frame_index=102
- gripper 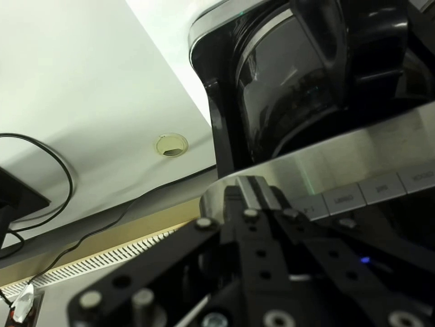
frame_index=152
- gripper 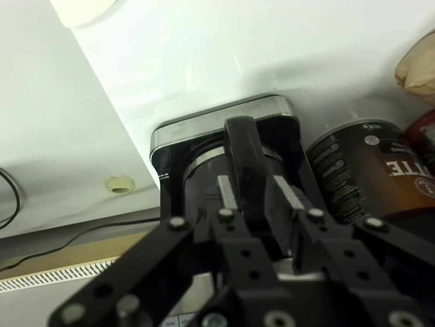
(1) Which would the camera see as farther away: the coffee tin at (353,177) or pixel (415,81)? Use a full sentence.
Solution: Looking at the coffee tin at (353,177) and pixel (415,81), the one further back is the coffee tin at (353,177).
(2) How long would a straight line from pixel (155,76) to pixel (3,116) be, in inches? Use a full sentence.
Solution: The direct distance between pixel (155,76) and pixel (3,116) works out to 14.8 in.
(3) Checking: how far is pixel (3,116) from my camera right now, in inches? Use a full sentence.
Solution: The estimated depth of pixel (3,116) from the camera is 23.7 in.
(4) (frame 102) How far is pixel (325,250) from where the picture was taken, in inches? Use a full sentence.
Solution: Pixel (325,250) is at a depth of 4.1 in.
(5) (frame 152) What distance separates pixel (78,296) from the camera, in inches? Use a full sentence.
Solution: The photo places pixel (78,296) at a depth of 3.4 in.
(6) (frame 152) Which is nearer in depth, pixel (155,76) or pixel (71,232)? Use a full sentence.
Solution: Comparing pixel (155,76) with pixel (71,232), the nearer to the camera is pixel (155,76).
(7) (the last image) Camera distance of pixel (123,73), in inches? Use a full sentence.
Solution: Along the camera's viewing axis, pixel (123,73) is 16.2 in out.
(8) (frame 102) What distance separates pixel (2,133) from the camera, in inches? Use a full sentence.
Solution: In camera coordinates, pixel (2,133) has a depth of 25.1 in.
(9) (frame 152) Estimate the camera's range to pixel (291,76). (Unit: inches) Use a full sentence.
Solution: The range from the camera to pixel (291,76) is 17.2 in.
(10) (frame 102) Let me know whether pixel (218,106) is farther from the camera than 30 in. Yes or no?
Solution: no
